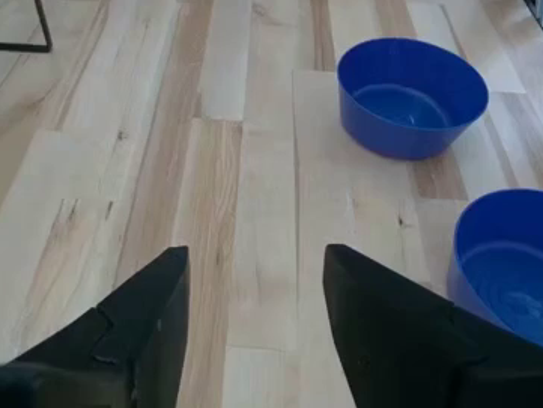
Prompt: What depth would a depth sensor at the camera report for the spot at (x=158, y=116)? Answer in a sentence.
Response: The spot at (x=158, y=116) lies at roughly 16.9 inches from the camera.

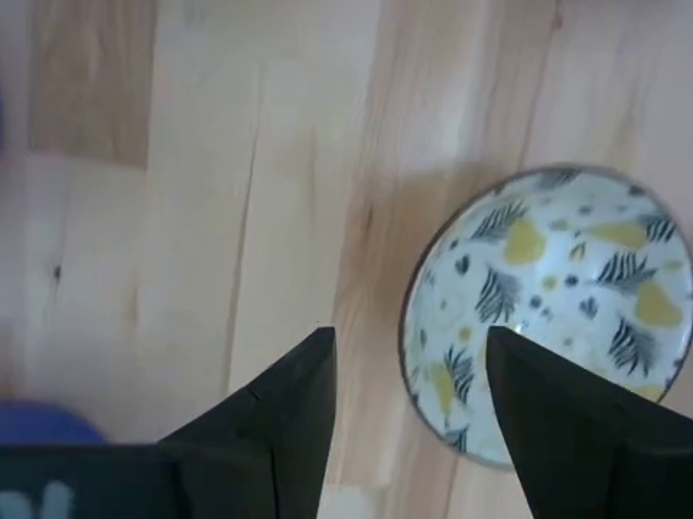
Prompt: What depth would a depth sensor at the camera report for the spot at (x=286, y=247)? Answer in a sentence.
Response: The spot at (x=286, y=247) lies at roughly 8.4 inches from the camera.

